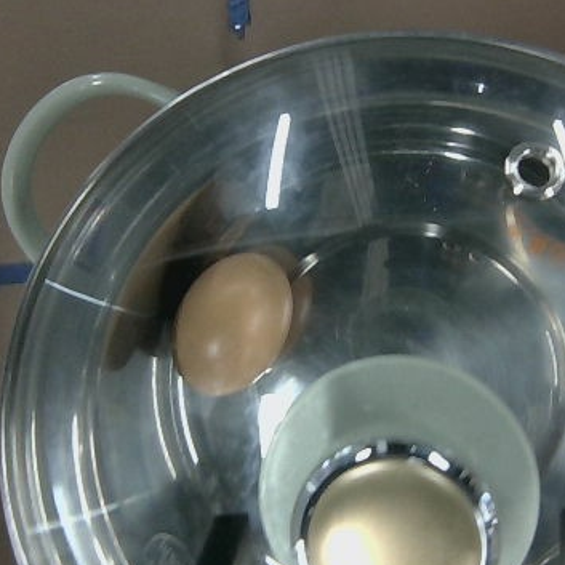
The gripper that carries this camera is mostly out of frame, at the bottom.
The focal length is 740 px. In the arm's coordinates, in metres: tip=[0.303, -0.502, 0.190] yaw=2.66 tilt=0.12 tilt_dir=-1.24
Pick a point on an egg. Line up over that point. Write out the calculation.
Egg: pixel (232, 330)
Spot straight below the gripper: (402, 546)
Gap right in the image ≈ -0.064 m
Gap up in the image ≈ 0.036 m
Image right, in the arm's axes = (cos(yaw), sin(yaw)) = (cos(2.66), sin(2.66)) = (-0.886, 0.463)
Image up, in the arm's axes = (-sin(yaw), cos(yaw)) = (-0.463, -0.886)
Move = gap right · image right + gap up · image up = -0.064 · (-0.886, 0.463) + 0.036 · (-0.463, -0.886) = (0.040, -0.062) m
Goal = tip + move = (0.303, -0.502) + (0.040, -0.062) = (0.343, -0.564) m
Length of the move = √(0.040² + (-0.062)²) = 0.074 m
Lined up already (within 0.02 m)? 0.074 ≥ 0.02, so no
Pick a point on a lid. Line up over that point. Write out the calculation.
Lid: pixel (437, 271)
Spot straight below the gripper: (402, 546)
Gap right in the image ≈ 0.012 m
Gap up in the image ≈ 0.056 m
Image right, in the arm's axes = (cos(yaw), sin(yaw)) = (cos(2.66), sin(2.66)) = (-0.886, 0.463)
Image up, in the arm's axes = (-sin(yaw), cos(yaw)) = (-0.463, -0.886)
Move = gap right · image right + gap up · image up = 0.012 · (-0.886, 0.463) + 0.056 · (-0.463, -0.886) = (-0.037, -0.044) m
Goal = tip + move = (0.303, -0.502) + (-0.037, -0.044) = (0.266, -0.546) m
Length of the move = √((-0.037)² + (-0.044)²) = 0.057 m
Lined up already (within 0.02 m)? 0.057 ≥ 0.02, so no
